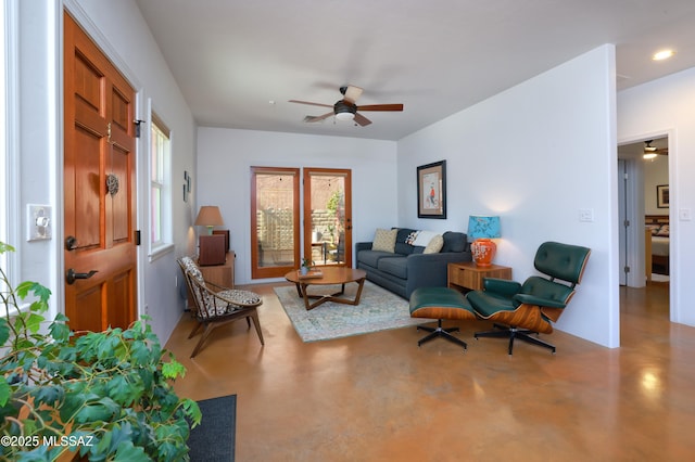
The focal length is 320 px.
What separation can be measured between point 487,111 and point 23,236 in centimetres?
467

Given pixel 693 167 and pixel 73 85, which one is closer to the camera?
pixel 73 85

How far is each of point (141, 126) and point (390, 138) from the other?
488cm

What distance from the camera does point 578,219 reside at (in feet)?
10.4

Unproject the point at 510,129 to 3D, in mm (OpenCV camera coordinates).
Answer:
(2023, -1257, 3928)

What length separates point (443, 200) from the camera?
518 centimetres

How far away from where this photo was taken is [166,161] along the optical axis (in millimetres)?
3391

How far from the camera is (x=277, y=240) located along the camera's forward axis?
5980mm

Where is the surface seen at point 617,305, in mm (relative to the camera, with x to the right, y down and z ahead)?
(2463, 679, 2896)

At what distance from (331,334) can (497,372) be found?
153 centimetres

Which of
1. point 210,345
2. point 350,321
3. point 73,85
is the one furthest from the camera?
point 350,321

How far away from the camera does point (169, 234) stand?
11.0 ft

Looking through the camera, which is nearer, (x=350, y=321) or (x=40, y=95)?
(x=40, y=95)

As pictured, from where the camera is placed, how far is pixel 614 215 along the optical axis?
2898 millimetres

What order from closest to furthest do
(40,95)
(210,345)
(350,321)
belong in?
1. (40,95)
2. (210,345)
3. (350,321)

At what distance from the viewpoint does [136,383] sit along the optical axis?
644mm

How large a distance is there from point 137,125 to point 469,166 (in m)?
4.05

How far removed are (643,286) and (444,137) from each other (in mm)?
4043

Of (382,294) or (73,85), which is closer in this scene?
(73,85)

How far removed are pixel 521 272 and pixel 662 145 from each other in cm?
520

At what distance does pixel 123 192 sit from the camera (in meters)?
2.05

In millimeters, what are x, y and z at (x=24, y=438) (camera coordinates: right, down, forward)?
(-511, 329, 502)

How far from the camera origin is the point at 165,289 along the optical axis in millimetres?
3072
